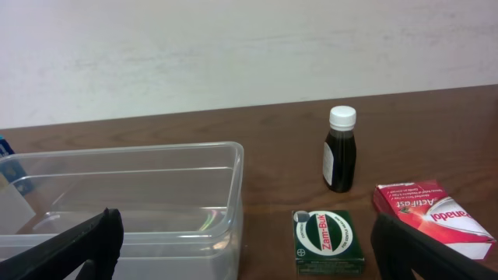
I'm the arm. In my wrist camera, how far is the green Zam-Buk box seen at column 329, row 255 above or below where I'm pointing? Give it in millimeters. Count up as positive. -128
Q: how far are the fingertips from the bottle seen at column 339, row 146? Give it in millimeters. 241
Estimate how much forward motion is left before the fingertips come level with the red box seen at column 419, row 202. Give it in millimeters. 144
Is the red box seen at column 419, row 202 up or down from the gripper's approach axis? down
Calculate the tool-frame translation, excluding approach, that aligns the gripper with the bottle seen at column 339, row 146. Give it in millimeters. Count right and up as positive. [111, -64]
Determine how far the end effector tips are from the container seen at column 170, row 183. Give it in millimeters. 259
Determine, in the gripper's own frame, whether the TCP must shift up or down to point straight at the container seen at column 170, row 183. down
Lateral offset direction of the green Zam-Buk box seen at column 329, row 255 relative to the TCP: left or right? right
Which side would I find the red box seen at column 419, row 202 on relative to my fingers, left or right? right
